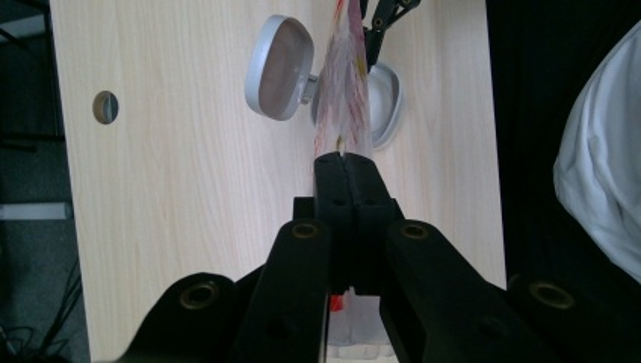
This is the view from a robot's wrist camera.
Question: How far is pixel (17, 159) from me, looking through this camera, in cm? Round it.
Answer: 139

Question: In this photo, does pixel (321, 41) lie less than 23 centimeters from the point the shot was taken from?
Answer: no

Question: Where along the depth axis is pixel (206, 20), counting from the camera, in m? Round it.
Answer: 0.43

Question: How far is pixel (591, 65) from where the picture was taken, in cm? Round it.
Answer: 37

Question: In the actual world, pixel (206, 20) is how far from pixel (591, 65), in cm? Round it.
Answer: 47

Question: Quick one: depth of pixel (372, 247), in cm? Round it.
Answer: 9

